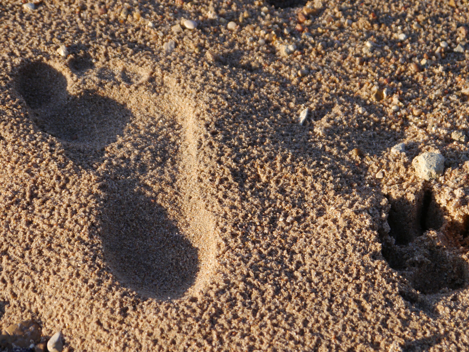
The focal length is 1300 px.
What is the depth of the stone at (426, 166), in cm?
95.2
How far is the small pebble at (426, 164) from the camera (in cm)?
95.2
